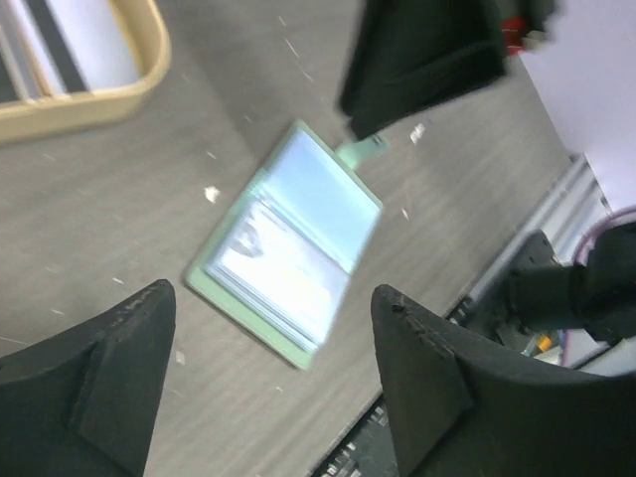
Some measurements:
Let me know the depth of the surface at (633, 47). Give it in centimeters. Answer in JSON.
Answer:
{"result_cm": 54.7}
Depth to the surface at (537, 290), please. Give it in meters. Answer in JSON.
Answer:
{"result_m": 0.419}
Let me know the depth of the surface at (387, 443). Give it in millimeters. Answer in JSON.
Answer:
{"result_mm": 323}
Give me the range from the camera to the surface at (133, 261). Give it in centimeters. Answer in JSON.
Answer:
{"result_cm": 24.1}
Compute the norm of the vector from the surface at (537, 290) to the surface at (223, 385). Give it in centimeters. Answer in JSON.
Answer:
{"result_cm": 31.0}
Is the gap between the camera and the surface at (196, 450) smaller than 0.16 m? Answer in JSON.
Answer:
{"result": false}
